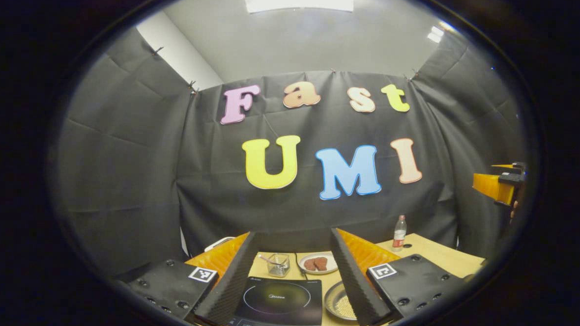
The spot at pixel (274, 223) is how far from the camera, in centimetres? 87.8 cm.
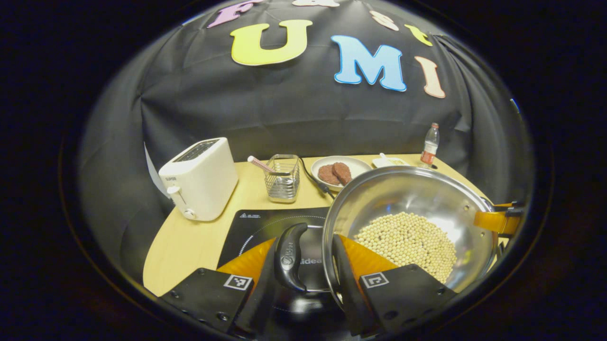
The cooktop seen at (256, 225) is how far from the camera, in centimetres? 27.4 cm.
